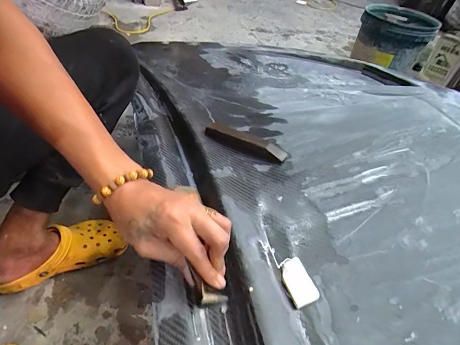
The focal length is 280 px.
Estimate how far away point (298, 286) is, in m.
0.29
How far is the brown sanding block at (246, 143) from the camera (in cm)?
44.1
